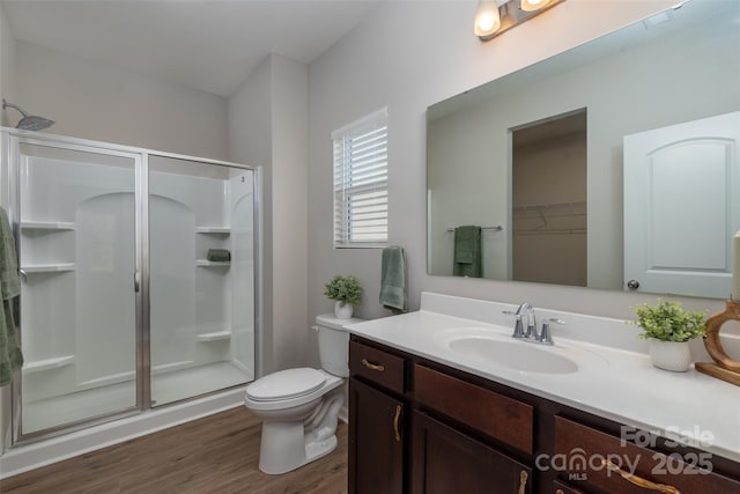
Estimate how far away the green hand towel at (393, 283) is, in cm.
184.6
